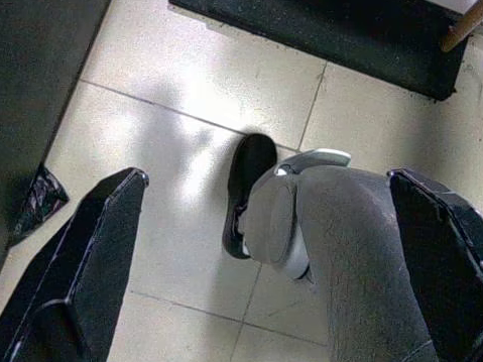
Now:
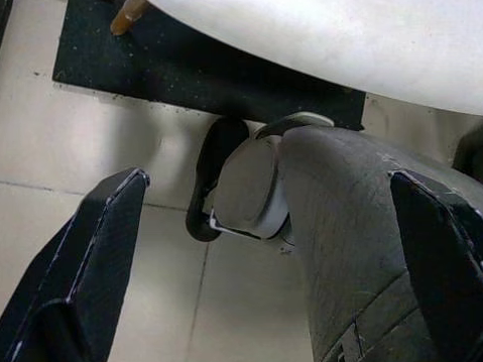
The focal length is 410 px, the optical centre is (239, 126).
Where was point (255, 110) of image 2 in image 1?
[353, 54]
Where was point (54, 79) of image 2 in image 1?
[170, 0]
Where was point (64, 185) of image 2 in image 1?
[163, 100]
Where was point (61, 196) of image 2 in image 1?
[159, 110]
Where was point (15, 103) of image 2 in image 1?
[132, 18]
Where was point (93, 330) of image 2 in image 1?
on the gripper
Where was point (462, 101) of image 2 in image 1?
out of view
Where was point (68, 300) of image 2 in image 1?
on the gripper
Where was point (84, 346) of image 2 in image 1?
on the gripper
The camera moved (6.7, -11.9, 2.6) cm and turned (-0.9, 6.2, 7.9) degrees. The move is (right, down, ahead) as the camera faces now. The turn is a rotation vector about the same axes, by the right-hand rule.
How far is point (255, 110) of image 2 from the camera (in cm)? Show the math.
Match in image 1: (353, 54)
Lens distortion: small
Corrected for the turn = (353, 54) rotated by (0.9, -6.2, -7.9) degrees = (296, 37)
Shift in y = 37 − 110 = -73 px
Pixels from centre = 37 − 126 = -89 px
Depth = (focal length × move down − pixels from centre × move ahead) / shift = (410 × (-11.9) − (-89) × 2.6) / (-73) = (-4879 − (-231.4)) / (-73) = -4647.6 / (-73) = 63.7 cm
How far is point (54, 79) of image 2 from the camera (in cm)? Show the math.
Match in image 1: (170, 0)
Lens distortion: small
Corrected for the turn = (170, 0) rotated by (0.9, -6.2, -7.9) degrees = (105, 4)
Shift in y = 4 − 79 = -75 px
Pixels from centre = 4 − 126 = -122 px
Depth = (focal length × move down − pixels from centre × move ahead) / shift = (410 × (-11.9) − (-122) × 2.6) / (-75) = (-4879 − (-317.2)) / (-75) = -4561.8 / (-75) = 60.8 cm
